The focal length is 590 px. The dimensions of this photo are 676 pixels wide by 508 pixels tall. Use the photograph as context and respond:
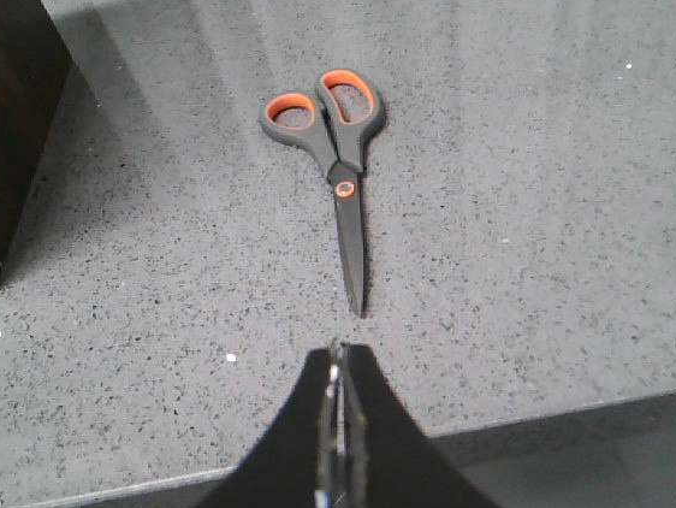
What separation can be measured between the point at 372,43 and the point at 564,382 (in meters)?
0.30

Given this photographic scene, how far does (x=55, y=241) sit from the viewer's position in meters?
0.35

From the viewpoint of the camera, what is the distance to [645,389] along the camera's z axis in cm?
23.8

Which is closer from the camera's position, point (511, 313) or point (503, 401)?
point (503, 401)

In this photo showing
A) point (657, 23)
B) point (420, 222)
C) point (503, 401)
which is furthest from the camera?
point (657, 23)

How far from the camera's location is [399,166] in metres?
0.35

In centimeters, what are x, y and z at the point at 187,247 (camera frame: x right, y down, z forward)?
(-8.5, -0.4, 33.2)

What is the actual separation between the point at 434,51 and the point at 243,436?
301 mm

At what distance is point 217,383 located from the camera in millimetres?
272

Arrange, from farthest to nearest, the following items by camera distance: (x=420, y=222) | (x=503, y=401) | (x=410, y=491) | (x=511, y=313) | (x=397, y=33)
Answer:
(x=397, y=33), (x=420, y=222), (x=511, y=313), (x=503, y=401), (x=410, y=491)

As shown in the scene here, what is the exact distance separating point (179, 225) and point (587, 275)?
221 mm

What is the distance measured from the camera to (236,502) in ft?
0.22

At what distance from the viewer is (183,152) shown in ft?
1.28

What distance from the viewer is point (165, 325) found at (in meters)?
0.30

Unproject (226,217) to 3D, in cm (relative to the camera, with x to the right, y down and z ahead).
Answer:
(-6.5, -2.1, 34.3)

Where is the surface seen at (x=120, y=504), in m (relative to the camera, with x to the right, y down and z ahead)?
(-0.090, 0.104, 0.251)

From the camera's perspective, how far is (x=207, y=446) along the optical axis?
0.25 meters

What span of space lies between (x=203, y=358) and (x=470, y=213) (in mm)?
155

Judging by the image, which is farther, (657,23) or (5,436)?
(657,23)

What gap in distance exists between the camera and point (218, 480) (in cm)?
24.7

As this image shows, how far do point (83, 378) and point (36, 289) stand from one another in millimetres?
73

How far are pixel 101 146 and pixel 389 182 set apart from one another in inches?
8.21

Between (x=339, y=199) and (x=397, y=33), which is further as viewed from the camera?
(x=397, y=33)
